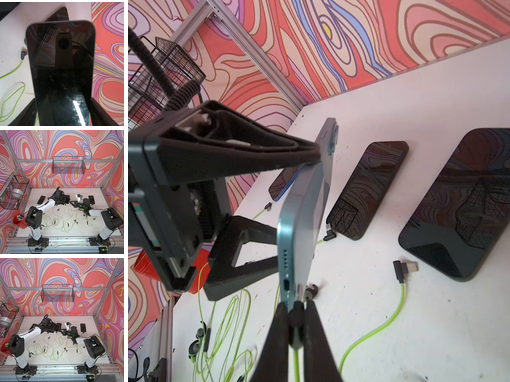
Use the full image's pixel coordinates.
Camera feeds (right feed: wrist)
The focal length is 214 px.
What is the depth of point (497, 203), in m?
0.188
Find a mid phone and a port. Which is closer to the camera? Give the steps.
Mid phone: pixel (370, 188), depth ≈ 30.5 cm
Port: pixel (285, 284), depth ≈ 9.3 cm
Compare the depths: 9.3 < 30.5
Closer: port
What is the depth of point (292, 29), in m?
0.551
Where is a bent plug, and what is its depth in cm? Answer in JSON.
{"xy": [329, 235], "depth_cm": 31.5}
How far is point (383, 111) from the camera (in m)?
0.393
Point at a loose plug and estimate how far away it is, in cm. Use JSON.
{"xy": [401, 269], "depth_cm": 21.6}
